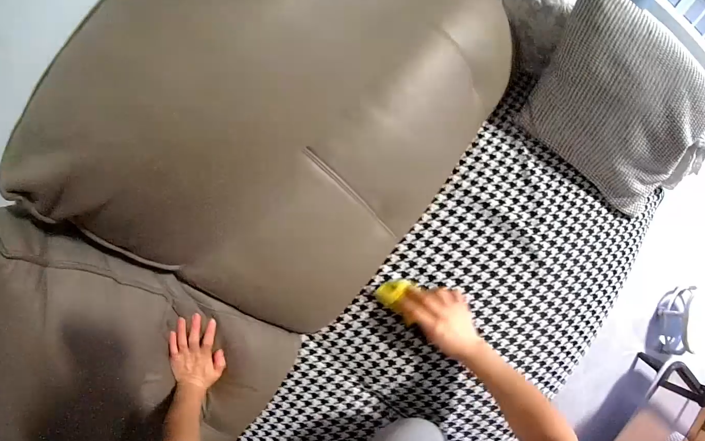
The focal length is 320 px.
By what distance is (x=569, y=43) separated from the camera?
1.397 feet

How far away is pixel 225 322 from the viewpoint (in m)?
0.49

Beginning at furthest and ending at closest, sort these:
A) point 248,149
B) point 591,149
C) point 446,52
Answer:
point 591,149
point 446,52
point 248,149

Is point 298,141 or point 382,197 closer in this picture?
point 298,141

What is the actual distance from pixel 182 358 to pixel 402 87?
57.1 centimetres

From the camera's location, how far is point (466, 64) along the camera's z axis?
1.520ft

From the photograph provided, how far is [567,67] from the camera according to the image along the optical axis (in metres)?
0.45

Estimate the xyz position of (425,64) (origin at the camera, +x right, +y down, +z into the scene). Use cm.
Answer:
(10.9, -23.5, 42.6)

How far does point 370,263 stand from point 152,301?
35.9 centimetres

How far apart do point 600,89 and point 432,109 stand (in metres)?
0.34

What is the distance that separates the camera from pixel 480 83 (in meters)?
0.50

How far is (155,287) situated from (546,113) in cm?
75.4

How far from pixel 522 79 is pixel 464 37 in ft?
0.91

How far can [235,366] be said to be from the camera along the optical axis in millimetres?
503

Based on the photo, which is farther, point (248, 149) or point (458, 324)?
point (458, 324)

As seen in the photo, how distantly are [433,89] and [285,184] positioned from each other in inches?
10.30

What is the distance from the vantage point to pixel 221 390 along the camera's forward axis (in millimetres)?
501

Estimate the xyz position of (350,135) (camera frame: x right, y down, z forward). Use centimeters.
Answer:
(-0.3, -11.4, 41.6)

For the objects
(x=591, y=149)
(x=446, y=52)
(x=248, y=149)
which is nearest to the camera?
(x=248, y=149)

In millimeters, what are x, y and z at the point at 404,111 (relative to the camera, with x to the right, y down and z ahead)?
(75, -156, 432)

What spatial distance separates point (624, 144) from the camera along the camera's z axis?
0.42 meters

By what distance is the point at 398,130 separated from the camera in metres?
0.44
